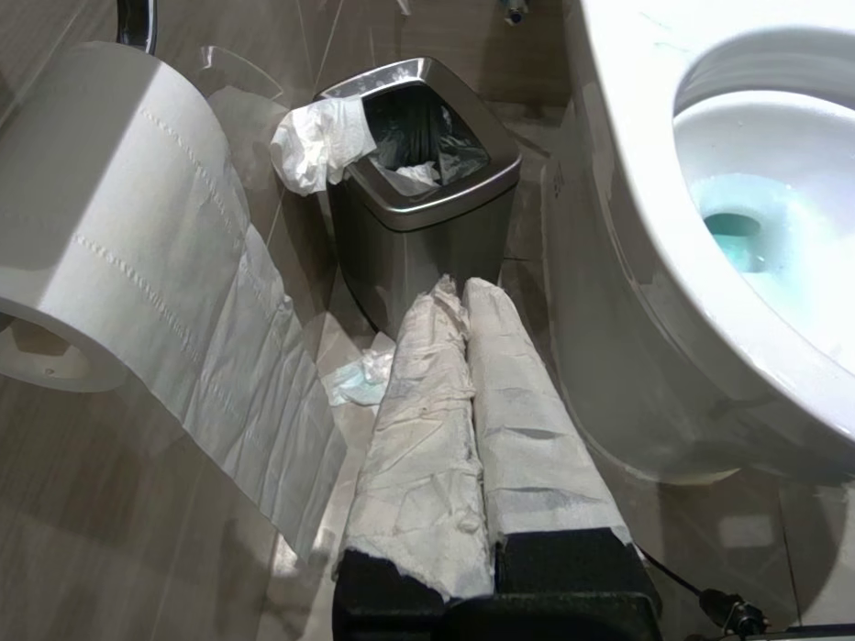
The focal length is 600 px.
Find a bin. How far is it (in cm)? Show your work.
Pixel: (415, 235)
Edge pixels: (330, 208), (516, 182)
Size in pixels = sqrt((516 - 330)^2 + (208 - 182)^2) = 188 px
True size: about 22.0 cm
Depth = focal length * true size / size in pixels = 600 * 22.0 / 188 = 70.2 cm
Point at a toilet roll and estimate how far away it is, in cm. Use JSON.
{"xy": [96, 239], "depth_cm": 17.4}
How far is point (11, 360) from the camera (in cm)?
19.5
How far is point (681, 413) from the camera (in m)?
0.55
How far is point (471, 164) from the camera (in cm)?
70.5
